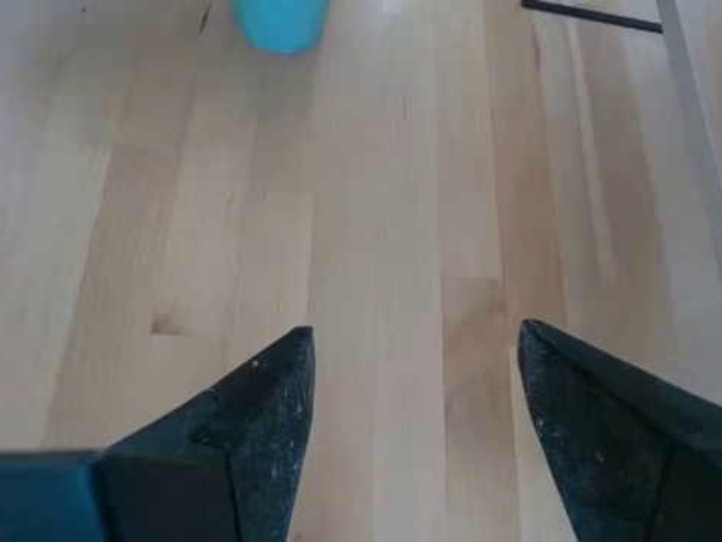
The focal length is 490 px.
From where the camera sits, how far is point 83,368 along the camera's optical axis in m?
0.287

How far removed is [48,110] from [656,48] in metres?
0.529

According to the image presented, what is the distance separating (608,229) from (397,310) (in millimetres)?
189

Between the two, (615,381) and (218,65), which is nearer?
(615,381)

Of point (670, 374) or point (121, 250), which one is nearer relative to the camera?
point (121, 250)

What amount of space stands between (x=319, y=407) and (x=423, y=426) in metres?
0.067

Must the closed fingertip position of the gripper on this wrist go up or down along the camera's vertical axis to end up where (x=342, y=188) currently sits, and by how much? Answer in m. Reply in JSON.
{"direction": "up", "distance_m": 0.078}

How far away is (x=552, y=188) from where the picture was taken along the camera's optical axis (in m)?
0.391

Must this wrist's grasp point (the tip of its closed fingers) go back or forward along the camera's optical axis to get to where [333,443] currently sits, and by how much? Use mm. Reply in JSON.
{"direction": "forward", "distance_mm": 189}

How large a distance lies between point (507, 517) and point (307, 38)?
0.370m

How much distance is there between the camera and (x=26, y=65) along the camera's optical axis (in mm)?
347

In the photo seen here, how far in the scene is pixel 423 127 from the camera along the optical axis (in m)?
0.389

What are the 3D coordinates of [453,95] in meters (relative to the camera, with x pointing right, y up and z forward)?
(0.077, 0.145, 0.405)

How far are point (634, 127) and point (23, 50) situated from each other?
49.1 cm

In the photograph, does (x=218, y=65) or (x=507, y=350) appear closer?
(x=507, y=350)

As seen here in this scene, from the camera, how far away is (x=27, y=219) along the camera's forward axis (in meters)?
0.311

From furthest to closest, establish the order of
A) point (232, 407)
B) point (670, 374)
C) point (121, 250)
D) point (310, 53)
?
point (310, 53) → point (670, 374) → point (121, 250) → point (232, 407)

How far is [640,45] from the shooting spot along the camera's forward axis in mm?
465

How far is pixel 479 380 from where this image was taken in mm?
327

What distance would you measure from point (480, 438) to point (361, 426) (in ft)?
0.256

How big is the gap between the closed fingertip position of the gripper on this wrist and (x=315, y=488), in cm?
21.2

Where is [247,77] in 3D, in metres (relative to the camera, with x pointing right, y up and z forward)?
(-0.087, 0.148, 0.376)

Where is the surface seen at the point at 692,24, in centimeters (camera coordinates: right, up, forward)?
(17.9, 13.3, 26.0)

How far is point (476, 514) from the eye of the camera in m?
0.298

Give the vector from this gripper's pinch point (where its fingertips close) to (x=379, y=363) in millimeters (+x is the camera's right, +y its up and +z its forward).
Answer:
(1, -42, 210)

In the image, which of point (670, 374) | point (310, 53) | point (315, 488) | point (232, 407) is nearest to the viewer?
point (232, 407)

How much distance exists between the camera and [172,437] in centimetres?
6.2
